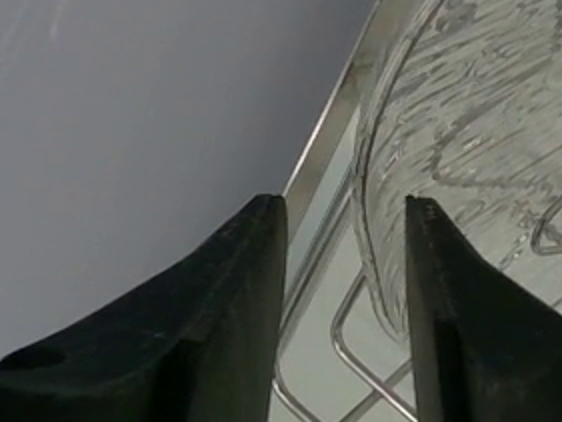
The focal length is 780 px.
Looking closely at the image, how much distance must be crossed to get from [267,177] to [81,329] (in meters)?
0.243

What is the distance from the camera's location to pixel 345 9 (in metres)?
0.294

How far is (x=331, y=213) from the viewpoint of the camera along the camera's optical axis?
12.42 inches

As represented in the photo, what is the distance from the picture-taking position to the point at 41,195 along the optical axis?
247 mm

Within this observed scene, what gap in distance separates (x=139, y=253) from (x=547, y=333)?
237mm

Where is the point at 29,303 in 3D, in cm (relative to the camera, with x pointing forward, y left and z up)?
(27.6, 8.3, -3.0)

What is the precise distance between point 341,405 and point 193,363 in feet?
0.862

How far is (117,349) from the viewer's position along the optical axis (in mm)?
81

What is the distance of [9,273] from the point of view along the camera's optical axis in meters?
0.259

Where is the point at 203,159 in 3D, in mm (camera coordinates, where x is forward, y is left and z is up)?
(293, 28, 20)

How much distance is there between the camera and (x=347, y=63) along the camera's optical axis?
312 mm

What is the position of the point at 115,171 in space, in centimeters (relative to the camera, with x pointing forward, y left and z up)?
(26.4, 5.4, 1.4)

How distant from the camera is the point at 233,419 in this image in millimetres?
98

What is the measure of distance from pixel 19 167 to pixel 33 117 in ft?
0.056

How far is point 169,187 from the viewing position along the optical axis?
11.43 inches

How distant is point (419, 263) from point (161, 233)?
0.208 m

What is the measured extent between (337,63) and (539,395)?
0.280m

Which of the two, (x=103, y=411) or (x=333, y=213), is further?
(x=333, y=213)

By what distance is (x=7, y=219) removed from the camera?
0.243 metres
